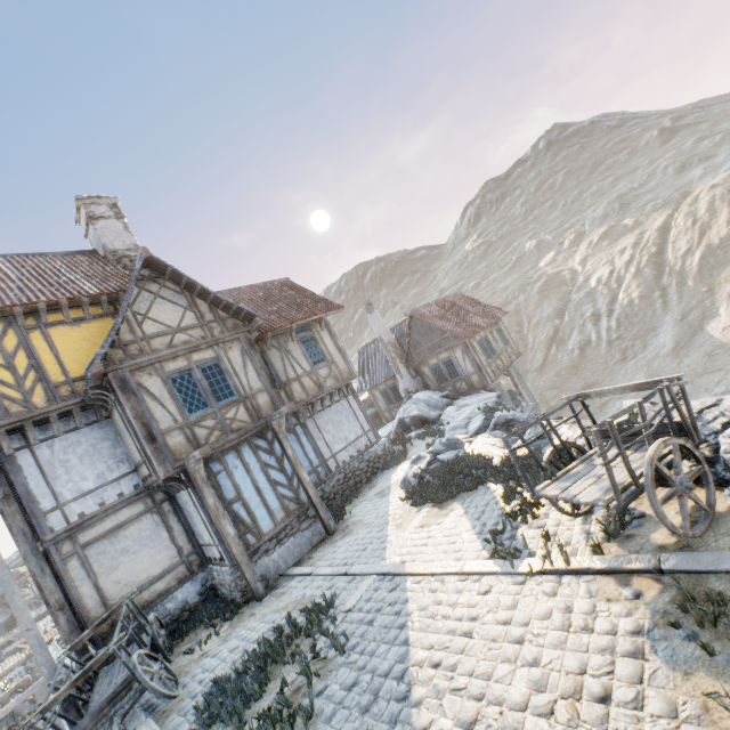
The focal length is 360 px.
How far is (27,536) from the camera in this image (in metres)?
9.09

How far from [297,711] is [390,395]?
21.4 metres

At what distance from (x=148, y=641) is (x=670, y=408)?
36.3 ft

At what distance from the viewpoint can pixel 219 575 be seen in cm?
1019

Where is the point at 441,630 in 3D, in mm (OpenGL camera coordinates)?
(1102, -3795, -5223)

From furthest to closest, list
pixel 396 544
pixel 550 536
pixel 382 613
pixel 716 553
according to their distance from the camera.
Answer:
pixel 396 544
pixel 382 613
pixel 550 536
pixel 716 553

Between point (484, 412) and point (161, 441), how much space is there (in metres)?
10.7

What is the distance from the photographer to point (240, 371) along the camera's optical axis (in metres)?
11.6

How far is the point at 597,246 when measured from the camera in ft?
180

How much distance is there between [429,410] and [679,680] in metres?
15.5

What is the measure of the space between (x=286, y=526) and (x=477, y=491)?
5741mm

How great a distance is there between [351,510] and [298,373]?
541cm

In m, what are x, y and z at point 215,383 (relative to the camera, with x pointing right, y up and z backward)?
(-4.50, -0.56, -10.95)

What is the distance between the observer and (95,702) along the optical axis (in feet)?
24.3

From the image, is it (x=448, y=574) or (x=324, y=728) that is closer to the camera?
(x=324, y=728)

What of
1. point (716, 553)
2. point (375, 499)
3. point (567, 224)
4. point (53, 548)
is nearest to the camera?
point (716, 553)

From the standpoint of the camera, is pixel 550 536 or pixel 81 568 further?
pixel 81 568

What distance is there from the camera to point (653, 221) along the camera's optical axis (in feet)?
161

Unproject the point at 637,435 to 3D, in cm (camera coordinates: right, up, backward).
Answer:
(427, -110, -573)

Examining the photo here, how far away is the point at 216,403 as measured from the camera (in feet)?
35.3

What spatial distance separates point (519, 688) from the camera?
153 inches

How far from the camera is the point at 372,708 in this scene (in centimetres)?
458

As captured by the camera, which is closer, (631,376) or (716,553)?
(716,553)
